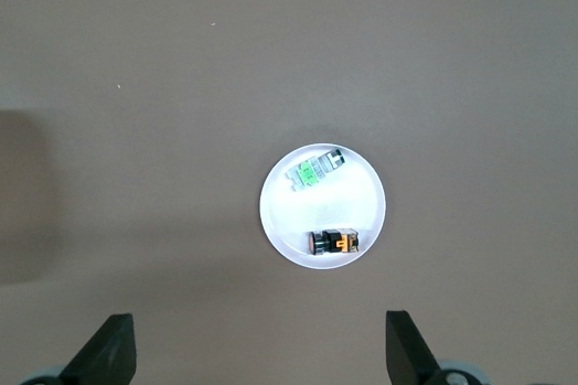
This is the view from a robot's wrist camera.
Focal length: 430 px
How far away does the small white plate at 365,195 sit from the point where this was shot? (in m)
approximately 0.64 m

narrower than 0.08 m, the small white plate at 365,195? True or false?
false

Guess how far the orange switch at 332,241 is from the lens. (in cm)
approximately 61 cm

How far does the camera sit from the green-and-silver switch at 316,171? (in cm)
approximately 61 cm

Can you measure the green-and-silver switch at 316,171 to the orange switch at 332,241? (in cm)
approximately 10 cm

